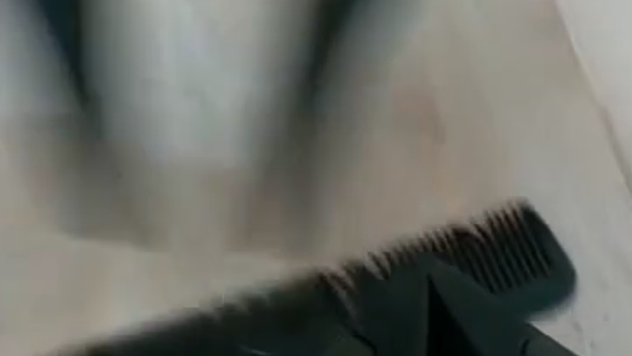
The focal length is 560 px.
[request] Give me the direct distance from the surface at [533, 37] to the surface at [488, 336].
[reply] They're about 0.116 meters apart.
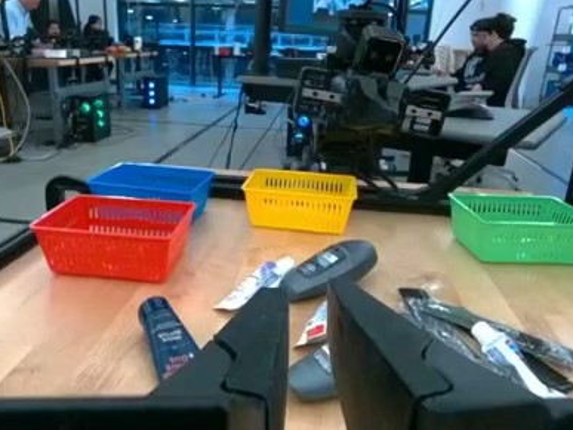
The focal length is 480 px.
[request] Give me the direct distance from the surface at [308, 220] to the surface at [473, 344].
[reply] They're about 0.282 meters apart.
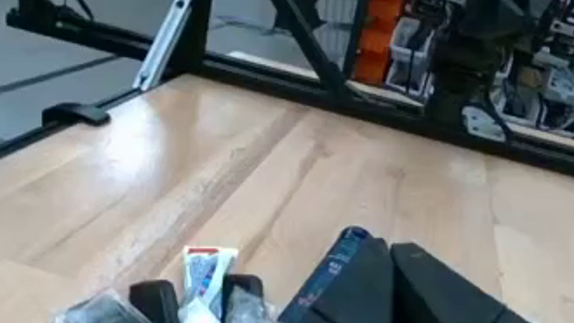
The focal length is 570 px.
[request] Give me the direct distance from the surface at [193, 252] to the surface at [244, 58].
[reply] They're about 0.499 meters apart.
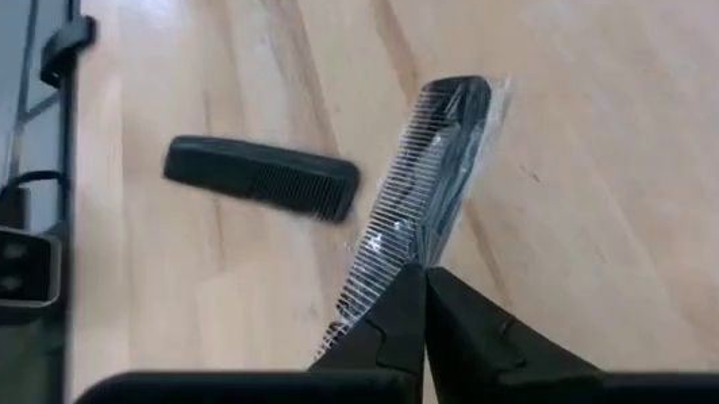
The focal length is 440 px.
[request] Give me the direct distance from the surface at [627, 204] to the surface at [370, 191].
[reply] They're about 0.096 meters apart.
